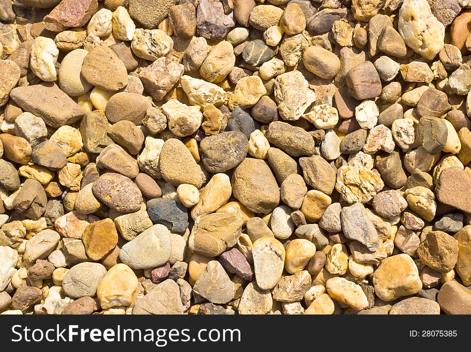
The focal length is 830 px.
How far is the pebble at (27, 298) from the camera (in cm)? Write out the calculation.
Edge pixels: (12, 298), (42, 298)
Real size ≈ 2.2 cm
Size in pixels = 42 - 12 = 30 px
Distance from the camera = focal length × real size / size in pixels = 830 × 2.2 / 30 = 60.9 cm
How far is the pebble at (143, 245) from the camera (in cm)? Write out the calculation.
Edge pixels: (119, 252), (171, 252)
Real size ≈ 3.8 cm
Size in pixels = 171 - 119 = 52 px
Distance from the camera = focal length × real size / size in pixels = 830 × 3.8 / 52 = 60.7 cm
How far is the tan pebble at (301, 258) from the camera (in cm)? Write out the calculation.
Edge pixels: (294, 239), (294, 273)
Real size ≈ 2.5 cm
Size in pixels = 273 - 239 = 34 px
Distance from the camera = focal length × real size / size in pixels = 830 × 2.5 / 34 = 61.0 cm
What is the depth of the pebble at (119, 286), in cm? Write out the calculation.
Edge pixels: (118, 263), (117, 307)
Real size ≈ 3.1 cm
Size in pixels = √((118 - 117)² + (307 - 263)²) = 44 px
Distance from the camera = focal length × real size / size in pixels = 830 × 3.1 / 44 = 58.5 cm
